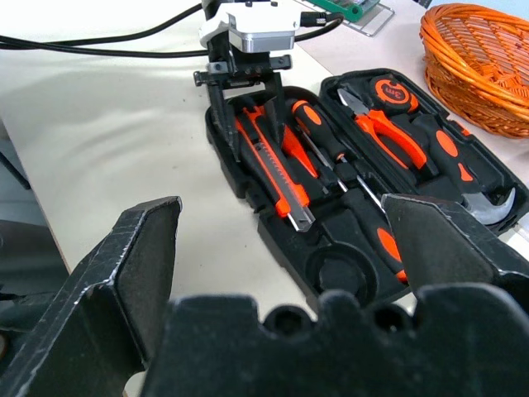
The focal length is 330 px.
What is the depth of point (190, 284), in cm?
24.5
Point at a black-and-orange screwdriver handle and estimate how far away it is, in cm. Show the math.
Location: (445, 153)
Edge pixels: (420, 116), (473, 193)
Apparent span = √((473 - 420)² + (193 - 116)²) = 93 px
Actual span ≈ 10.2 cm
Distance = focal length · actual span / apparent span = 330 · 10.2 / 93 = 36.2 cm
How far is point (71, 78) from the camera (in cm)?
34.8
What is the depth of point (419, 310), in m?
0.059
